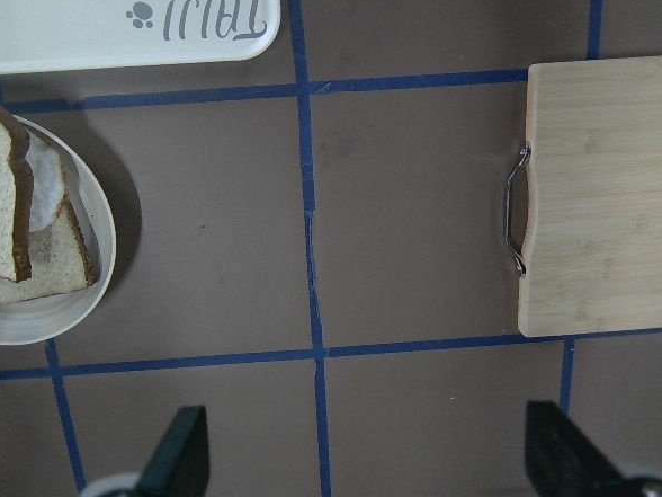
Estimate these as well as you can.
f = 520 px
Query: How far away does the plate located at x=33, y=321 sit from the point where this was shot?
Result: Approximately 17.9 in
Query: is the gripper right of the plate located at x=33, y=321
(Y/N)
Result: Y
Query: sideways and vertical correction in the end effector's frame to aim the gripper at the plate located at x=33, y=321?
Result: Left 10.5 in, then down 2.3 in
